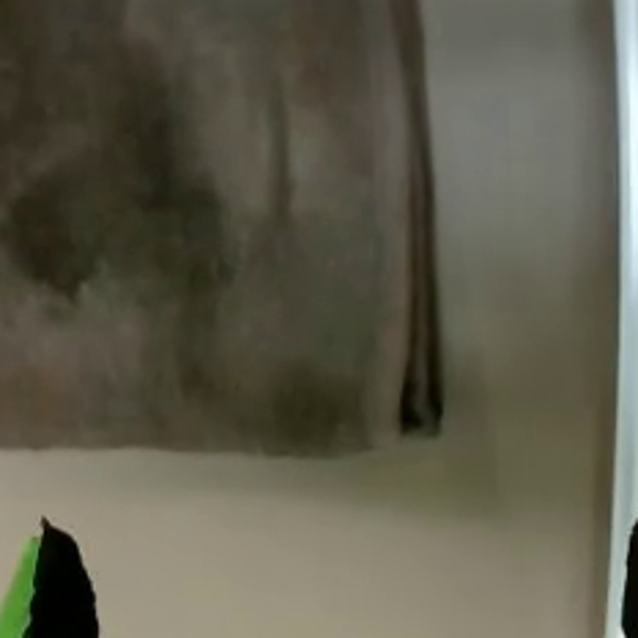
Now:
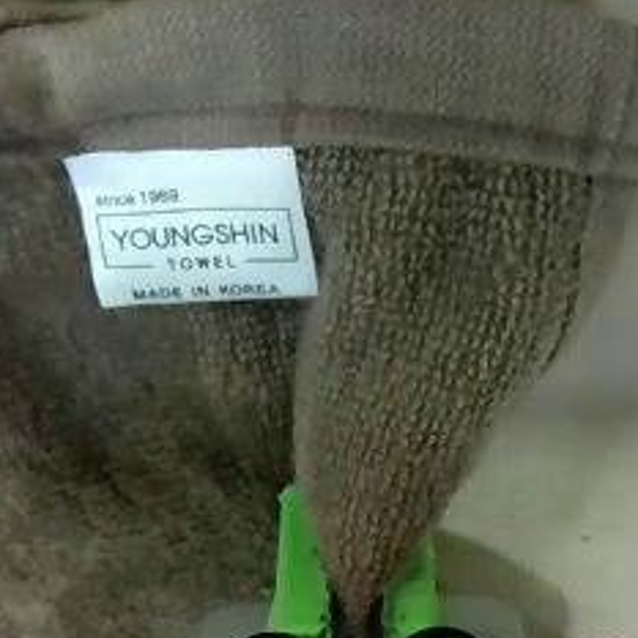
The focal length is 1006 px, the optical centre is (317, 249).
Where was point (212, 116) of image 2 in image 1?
out of view
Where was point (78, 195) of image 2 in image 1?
out of view
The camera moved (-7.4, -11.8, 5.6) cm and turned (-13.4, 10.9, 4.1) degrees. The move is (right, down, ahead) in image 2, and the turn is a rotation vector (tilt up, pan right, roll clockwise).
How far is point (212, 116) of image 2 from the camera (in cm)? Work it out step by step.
Match in image 1: out of view, so can't triangulate
Depth ≈ 11.8 cm
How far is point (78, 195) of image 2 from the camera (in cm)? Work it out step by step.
Match in image 1: out of view, so can't triangulate
Depth ≈ 12.4 cm
